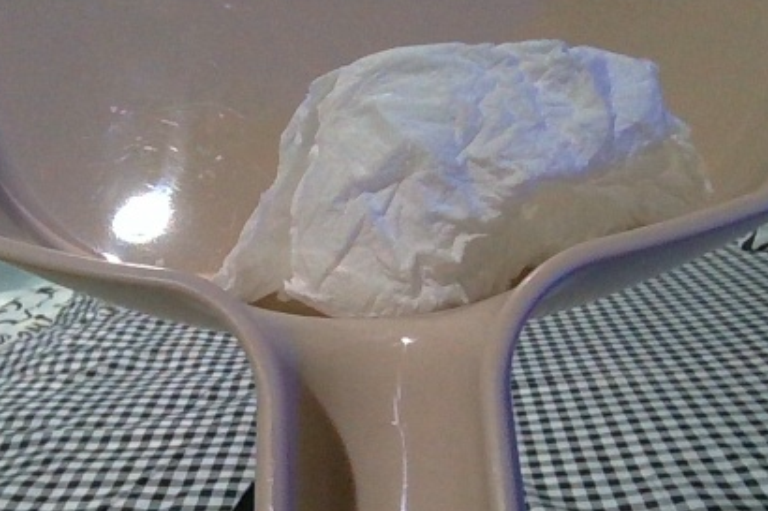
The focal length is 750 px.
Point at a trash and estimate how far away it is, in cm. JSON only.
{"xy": [472, 180], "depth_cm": 11.3}
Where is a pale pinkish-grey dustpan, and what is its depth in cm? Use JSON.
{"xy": [77, 57], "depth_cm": 19.2}
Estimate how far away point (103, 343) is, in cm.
103.1
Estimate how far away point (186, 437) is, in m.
0.736
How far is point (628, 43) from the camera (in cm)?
16.8
